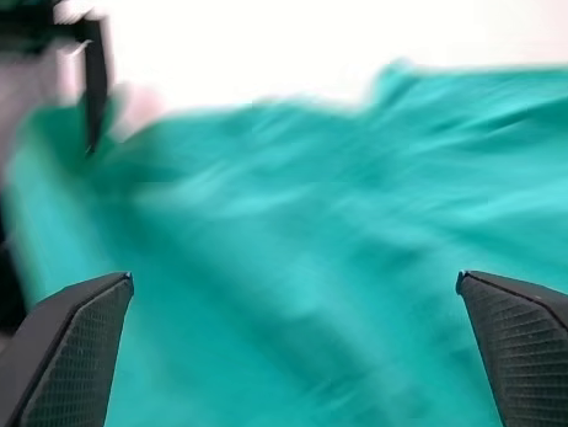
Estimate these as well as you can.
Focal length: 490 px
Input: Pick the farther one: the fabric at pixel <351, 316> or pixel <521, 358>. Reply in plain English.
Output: Ranking the fabric at pixel <351, 316> and pixel <521, 358> by depth, the farther comes out as the fabric at pixel <351, 316>.
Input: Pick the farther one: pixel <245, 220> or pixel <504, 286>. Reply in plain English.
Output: Ranking pixel <245, 220> and pixel <504, 286> by depth, the farther comes out as pixel <245, 220>.
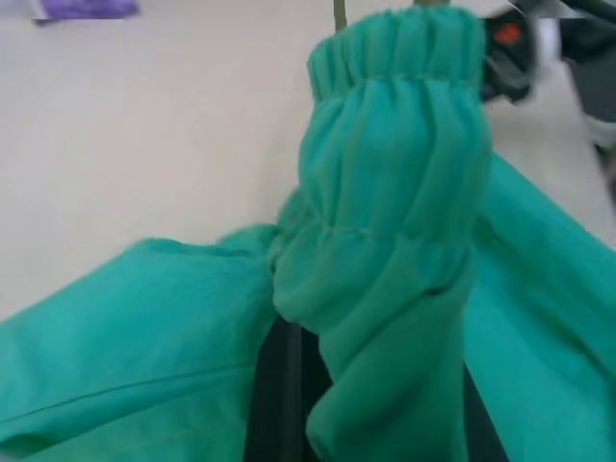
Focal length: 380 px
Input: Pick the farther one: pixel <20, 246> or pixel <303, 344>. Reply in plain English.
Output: Ranking pixel <20, 246> and pixel <303, 344> by depth, the farther comes out as pixel <20, 246>.
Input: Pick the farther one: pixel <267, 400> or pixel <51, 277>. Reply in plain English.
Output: Ranking pixel <267, 400> and pixel <51, 277> by depth, the farther comes out as pixel <51, 277>.
